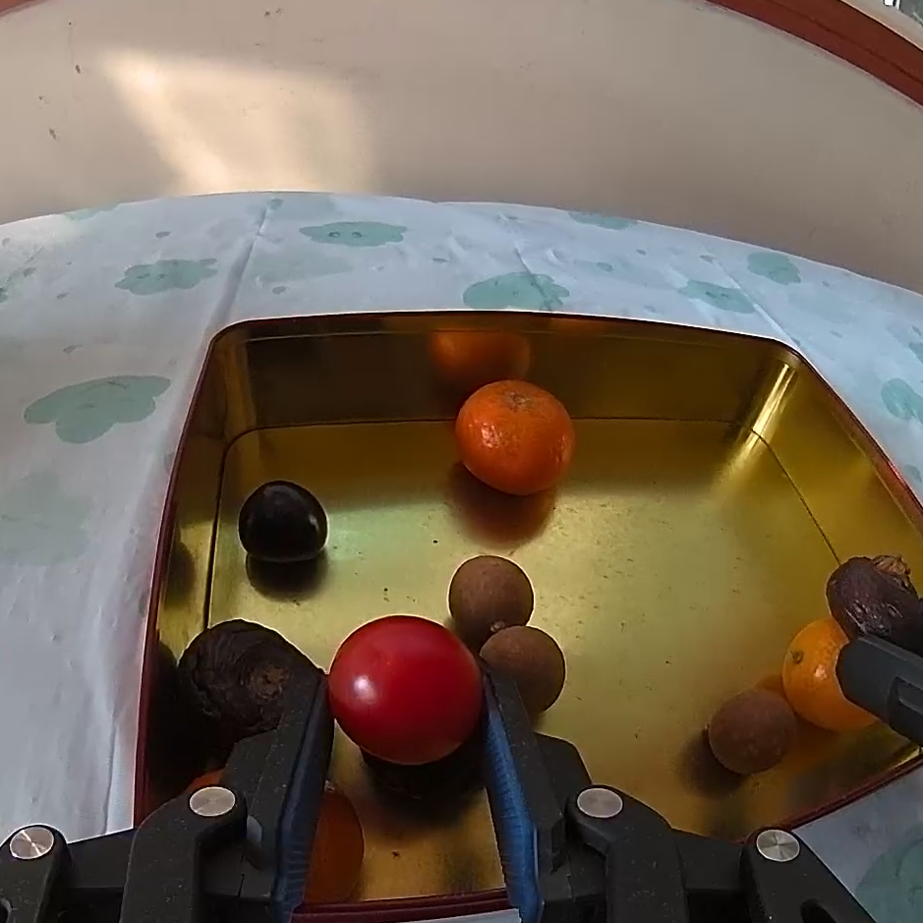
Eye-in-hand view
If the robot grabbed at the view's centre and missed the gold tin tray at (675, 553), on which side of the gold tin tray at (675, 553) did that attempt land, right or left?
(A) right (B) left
(B)
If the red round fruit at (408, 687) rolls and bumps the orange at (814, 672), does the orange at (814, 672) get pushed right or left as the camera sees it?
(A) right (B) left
(A)
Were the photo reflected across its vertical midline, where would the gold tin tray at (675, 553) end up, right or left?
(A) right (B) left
(B)
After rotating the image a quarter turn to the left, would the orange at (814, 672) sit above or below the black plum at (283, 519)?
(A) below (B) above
(B)
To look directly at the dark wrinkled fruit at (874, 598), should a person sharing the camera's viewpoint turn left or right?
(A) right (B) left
(A)
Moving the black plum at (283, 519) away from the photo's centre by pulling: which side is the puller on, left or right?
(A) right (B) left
(B)
